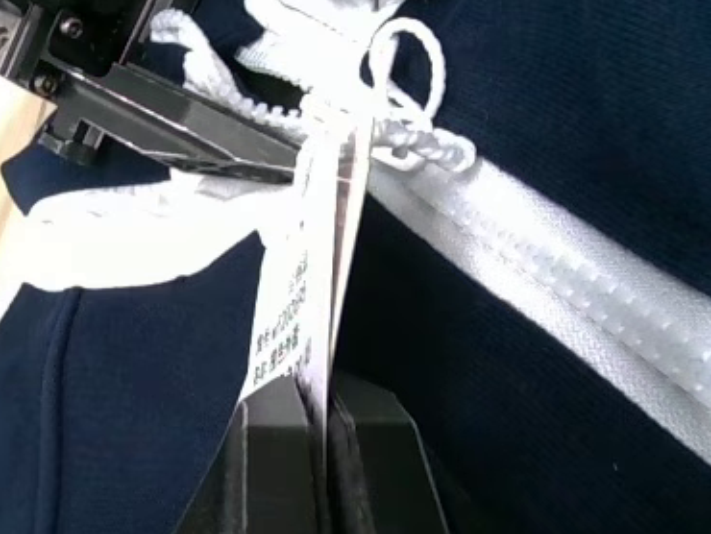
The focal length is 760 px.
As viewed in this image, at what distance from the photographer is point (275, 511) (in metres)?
0.063

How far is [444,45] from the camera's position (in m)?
0.137

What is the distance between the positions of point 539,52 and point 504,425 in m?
0.058

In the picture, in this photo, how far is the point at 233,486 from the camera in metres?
0.067

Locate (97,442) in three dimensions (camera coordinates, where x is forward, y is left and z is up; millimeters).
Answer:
(154, 55, -37)

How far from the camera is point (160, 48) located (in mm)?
187

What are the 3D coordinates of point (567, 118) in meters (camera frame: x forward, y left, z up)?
(0.117, -0.030, 0.021)

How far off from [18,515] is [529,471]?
11.2 cm

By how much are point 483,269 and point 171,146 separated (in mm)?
82

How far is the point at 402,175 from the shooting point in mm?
131

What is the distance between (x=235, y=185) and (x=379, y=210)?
0.045m

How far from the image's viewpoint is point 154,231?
17.8 cm

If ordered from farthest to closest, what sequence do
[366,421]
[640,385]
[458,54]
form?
[458,54] → [640,385] → [366,421]

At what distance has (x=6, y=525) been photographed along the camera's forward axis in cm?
15.4

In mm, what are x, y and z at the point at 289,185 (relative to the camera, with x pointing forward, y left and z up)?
(157, 14, 17)

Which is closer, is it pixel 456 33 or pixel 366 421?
pixel 366 421

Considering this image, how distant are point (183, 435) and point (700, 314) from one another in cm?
9.3

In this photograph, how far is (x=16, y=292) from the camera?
0.644ft

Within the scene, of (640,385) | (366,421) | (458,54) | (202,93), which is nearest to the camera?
(366,421)

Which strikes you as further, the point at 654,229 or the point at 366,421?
the point at 654,229

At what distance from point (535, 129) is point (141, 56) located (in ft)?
0.366

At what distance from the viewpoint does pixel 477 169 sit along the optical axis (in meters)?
0.122
